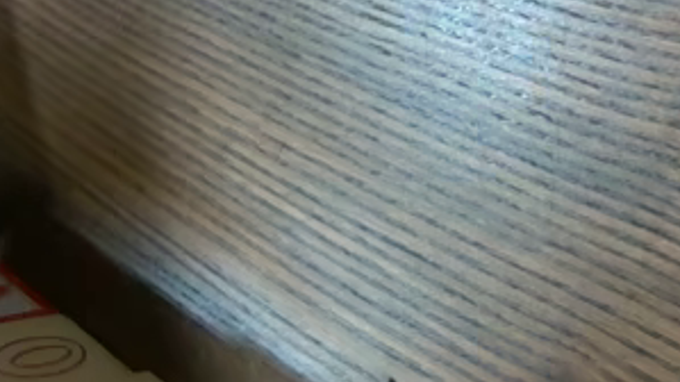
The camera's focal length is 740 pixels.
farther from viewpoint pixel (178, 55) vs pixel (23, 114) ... pixel (23, 114)
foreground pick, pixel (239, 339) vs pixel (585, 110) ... pixel (585, 110)
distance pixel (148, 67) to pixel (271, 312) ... 2.3in
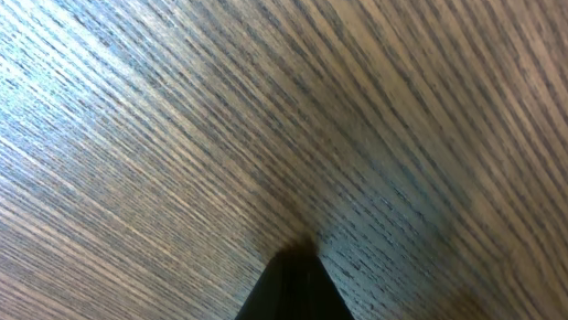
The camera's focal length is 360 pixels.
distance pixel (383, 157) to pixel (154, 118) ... 2.0in
